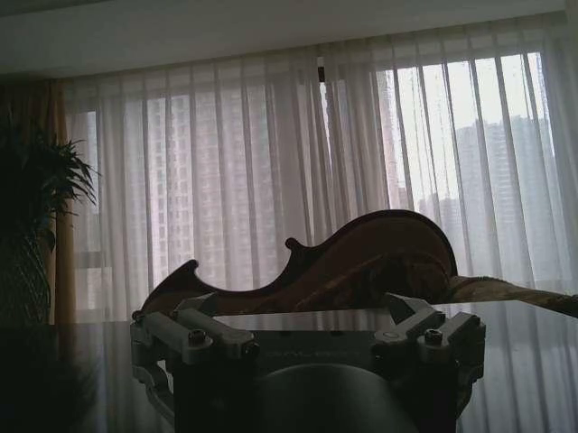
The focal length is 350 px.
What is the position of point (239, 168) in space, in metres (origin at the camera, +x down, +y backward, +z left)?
(-0.359, -2.481, 0.320)

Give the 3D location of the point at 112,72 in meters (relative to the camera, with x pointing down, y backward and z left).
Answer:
(-1.094, -2.595, 1.287)

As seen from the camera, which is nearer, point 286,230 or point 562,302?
point 562,302

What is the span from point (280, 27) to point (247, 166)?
35.33 inches

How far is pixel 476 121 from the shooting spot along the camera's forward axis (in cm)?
236.6

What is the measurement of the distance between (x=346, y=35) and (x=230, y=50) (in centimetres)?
75.8

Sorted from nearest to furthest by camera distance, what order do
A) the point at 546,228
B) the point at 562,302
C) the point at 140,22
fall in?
the point at 562,302, the point at 140,22, the point at 546,228

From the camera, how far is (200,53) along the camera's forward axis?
232.1 cm

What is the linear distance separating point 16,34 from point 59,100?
67.2 cm

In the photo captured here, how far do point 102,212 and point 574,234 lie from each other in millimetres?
3223

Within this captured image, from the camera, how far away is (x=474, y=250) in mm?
2295

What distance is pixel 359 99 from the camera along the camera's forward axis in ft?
8.097

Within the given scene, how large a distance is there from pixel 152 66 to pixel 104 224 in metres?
1.205

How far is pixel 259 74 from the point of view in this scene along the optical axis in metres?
2.528

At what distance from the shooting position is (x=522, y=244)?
226.9 centimetres

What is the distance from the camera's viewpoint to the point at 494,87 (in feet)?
7.789

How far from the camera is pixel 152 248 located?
2.487m

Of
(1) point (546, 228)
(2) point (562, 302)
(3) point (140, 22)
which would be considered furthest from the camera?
(1) point (546, 228)

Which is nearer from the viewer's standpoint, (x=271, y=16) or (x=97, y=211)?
(x=271, y=16)

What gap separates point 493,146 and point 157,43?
89.44 inches

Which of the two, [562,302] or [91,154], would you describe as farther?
[91,154]

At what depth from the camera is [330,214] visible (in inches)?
94.48

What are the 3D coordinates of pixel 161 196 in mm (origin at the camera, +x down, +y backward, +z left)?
(-165, -2515, 889)
